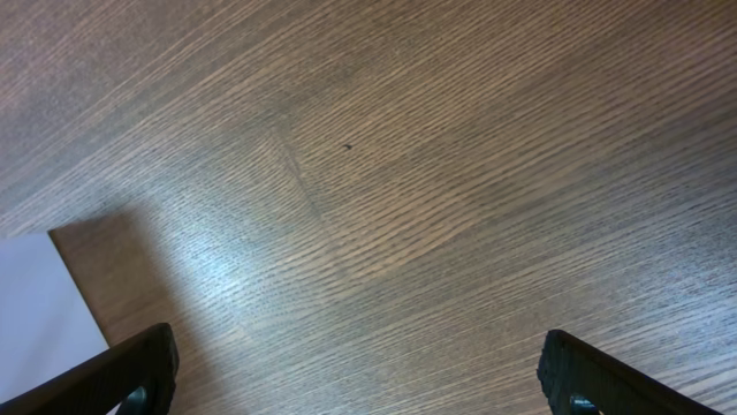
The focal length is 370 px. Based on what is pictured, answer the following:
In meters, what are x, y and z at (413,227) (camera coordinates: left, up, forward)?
(-0.026, -0.012, 0.200)

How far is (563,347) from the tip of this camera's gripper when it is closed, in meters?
0.05

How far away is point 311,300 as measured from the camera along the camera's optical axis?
21.3cm

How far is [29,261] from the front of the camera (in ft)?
0.72

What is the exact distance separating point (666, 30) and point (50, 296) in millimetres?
355

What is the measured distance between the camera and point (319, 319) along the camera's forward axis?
0.21 metres

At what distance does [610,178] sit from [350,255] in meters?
0.14

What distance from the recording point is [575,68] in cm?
18.0

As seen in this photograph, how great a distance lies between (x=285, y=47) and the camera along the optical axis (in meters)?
0.20

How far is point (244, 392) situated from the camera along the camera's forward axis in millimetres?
226

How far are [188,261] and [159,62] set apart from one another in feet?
0.38

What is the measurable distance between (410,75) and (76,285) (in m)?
0.24

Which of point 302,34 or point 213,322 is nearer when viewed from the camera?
point 302,34

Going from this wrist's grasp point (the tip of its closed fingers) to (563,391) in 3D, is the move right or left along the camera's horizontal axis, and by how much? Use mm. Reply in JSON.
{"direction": "right", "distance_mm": 47}

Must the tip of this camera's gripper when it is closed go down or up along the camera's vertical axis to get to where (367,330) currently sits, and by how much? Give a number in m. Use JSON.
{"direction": "down", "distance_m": 0.035}

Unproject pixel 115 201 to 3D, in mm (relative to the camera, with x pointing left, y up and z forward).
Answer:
(153, 3, 227)

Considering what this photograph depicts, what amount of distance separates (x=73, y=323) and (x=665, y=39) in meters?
0.35

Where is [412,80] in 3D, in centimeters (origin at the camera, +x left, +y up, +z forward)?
(-2.5, 6.5, 19.2)

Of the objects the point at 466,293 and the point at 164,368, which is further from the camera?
the point at 466,293

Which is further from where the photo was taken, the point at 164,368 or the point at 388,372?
the point at 388,372

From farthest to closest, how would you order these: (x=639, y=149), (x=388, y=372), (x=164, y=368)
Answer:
(x=388, y=372), (x=639, y=149), (x=164, y=368)

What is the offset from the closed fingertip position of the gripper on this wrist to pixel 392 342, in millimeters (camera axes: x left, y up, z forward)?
(-15, -41, 113)

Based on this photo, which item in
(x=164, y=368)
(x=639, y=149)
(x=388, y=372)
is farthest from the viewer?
(x=388, y=372)

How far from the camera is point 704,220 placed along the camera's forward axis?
6.99 inches

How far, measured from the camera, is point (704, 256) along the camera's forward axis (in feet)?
0.59

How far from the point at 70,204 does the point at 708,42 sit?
0.36 meters

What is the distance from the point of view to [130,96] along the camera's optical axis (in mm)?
219
